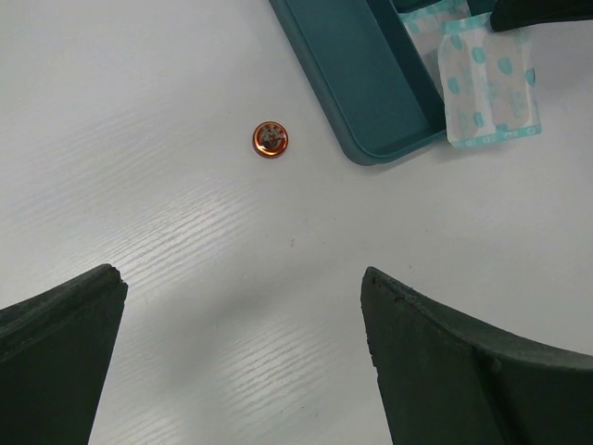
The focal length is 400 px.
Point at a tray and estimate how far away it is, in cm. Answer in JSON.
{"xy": [382, 104], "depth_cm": 31.0}
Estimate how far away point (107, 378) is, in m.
0.267
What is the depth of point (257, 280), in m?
0.285
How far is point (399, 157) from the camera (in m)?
0.279
